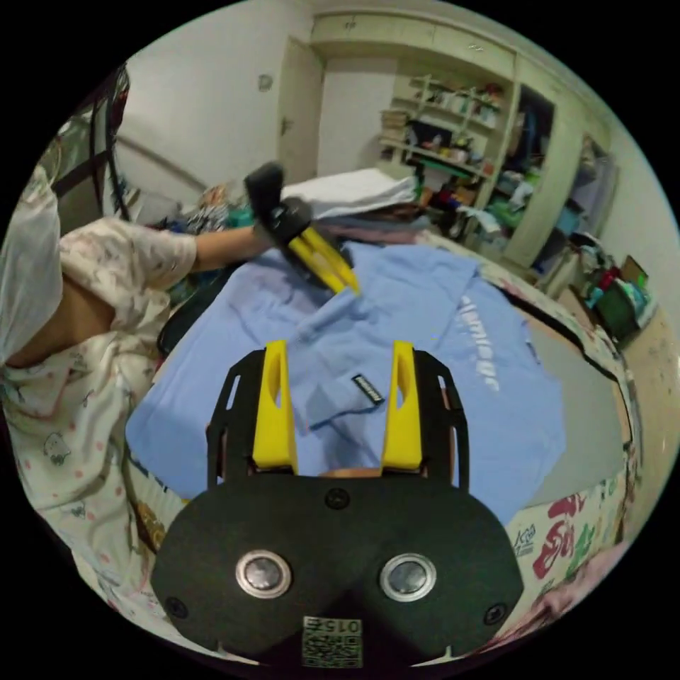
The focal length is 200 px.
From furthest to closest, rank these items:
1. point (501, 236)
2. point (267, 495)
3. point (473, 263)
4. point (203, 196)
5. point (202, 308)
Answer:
point (501, 236) > point (203, 196) > point (473, 263) > point (202, 308) > point (267, 495)

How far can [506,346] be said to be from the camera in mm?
514

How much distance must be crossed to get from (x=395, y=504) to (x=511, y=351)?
2.254 feet

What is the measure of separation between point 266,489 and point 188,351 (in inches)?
17.47

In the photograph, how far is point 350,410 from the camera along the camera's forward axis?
36.0 cm

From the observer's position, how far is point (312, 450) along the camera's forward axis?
310 mm

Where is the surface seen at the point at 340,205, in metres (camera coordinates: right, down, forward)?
(0.004, -0.555, 0.690)

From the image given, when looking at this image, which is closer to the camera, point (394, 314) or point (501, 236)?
point (394, 314)

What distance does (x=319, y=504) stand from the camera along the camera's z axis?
0.245 ft

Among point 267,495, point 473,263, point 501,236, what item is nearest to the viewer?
point 267,495

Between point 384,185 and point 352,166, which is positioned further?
point 352,166

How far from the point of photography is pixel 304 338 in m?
0.441

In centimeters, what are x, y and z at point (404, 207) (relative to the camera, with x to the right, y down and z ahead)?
(27.9, -59.0, 72.6)

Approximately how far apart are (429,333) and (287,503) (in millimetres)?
518

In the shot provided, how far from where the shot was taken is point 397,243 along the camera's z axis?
2.673 ft

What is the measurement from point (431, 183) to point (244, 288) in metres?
3.755

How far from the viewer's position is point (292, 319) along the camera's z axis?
477 millimetres

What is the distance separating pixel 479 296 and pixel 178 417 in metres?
0.956

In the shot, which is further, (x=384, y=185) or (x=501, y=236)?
(x=501, y=236)

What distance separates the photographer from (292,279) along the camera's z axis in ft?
1.865

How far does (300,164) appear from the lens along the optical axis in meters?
2.763

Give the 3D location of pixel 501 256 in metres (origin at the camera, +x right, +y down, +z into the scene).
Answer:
(2.758, -1.494, 2.562)

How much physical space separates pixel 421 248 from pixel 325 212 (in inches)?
16.23
